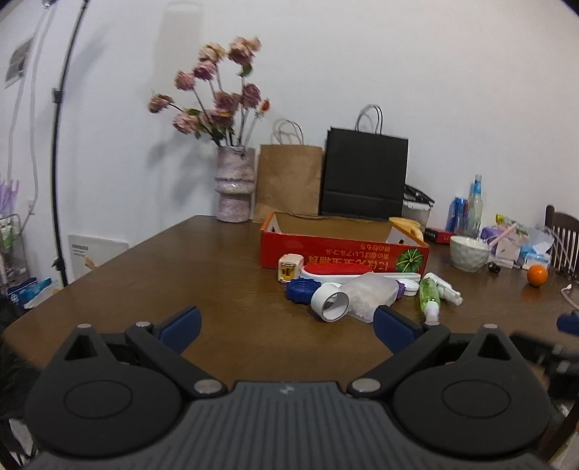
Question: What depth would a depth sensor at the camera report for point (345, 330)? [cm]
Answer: Looks like 32.7 cm.

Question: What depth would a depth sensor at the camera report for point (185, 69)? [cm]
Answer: Looks like 83.0 cm.

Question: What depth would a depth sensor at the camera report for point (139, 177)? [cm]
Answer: Looks like 95.6 cm.

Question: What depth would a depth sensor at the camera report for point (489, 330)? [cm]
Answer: Looks like 7.5 cm.

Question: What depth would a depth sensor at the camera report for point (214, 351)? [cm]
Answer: Looks like 26.7 cm.

